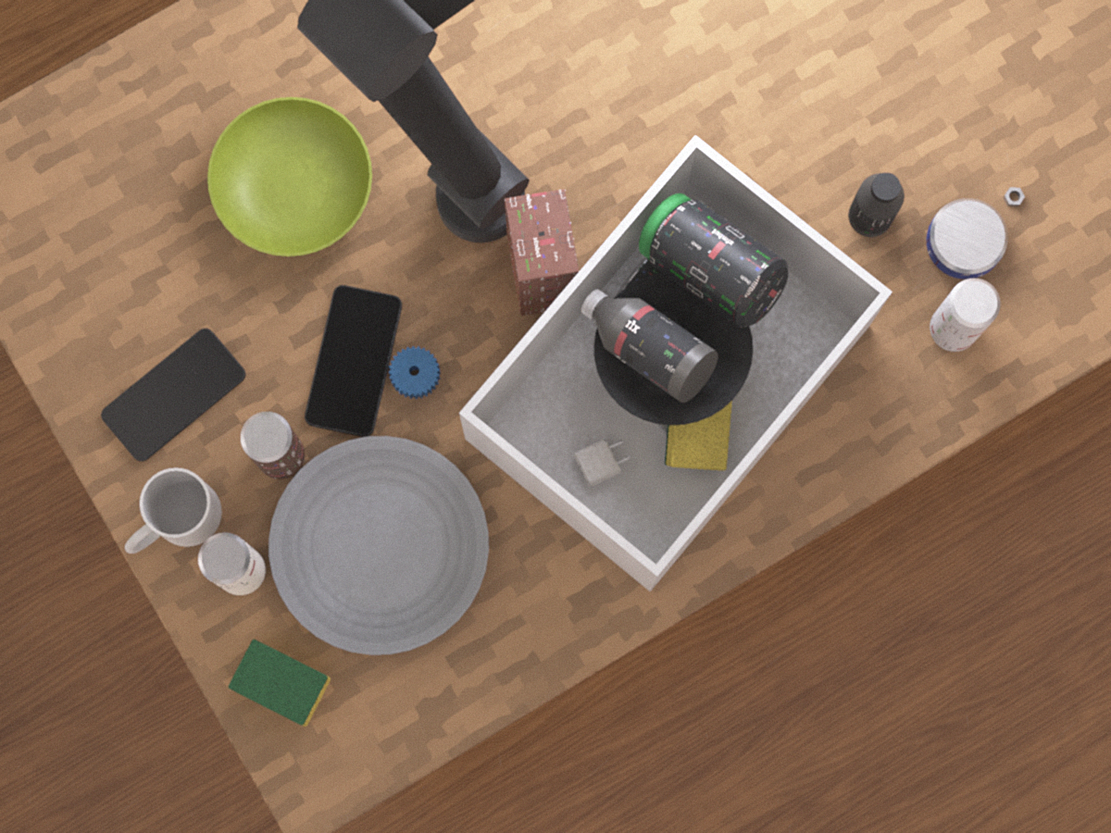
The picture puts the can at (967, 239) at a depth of 249 centimeters.
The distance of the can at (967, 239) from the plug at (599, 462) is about 47 centimeters.
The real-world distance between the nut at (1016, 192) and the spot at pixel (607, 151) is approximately 45 centimeters.
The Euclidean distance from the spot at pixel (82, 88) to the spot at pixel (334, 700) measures 74 centimeters.
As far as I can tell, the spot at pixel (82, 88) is 255 centimeters from the camera.
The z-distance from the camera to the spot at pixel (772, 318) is 250 centimeters.
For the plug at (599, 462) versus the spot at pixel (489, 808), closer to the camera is the plug at (599, 462).
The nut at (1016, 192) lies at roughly 253 centimeters from the camera.
